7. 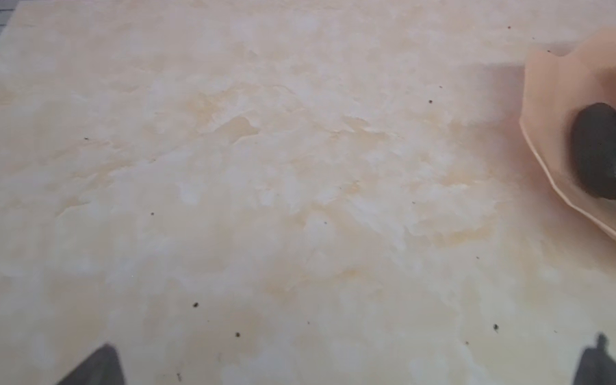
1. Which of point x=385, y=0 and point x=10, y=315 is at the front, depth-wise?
point x=10, y=315
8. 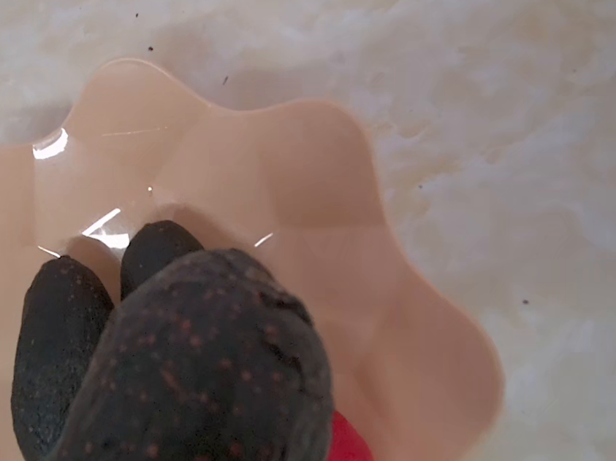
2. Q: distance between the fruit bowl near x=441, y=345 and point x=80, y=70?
24.4 cm
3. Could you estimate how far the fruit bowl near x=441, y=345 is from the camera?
18.7 cm
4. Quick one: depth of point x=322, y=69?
28.1 cm
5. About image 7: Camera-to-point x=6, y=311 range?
35.5 cm
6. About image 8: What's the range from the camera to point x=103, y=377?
8.0 cm
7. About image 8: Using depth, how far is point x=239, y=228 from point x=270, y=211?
1.8 cm
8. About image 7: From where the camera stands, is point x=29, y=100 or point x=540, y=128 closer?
point x=540, y=128
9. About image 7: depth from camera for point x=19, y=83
47.9 cm
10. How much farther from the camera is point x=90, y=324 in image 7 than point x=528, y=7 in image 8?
6.0 cm
